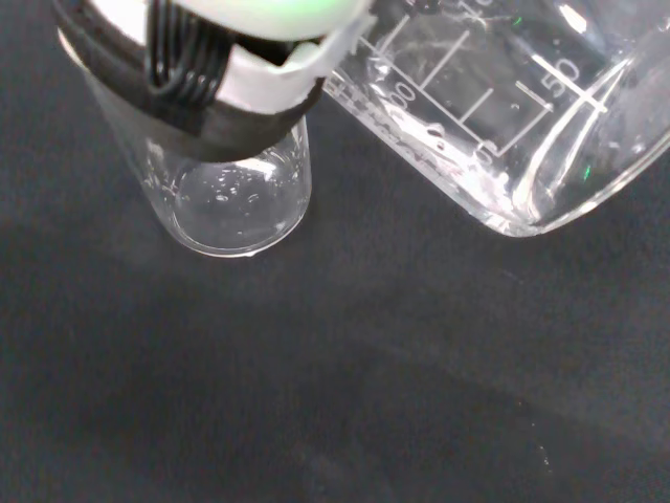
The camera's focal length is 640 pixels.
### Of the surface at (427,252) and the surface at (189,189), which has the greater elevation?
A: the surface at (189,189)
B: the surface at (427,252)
A

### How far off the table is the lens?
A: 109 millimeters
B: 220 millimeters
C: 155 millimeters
B

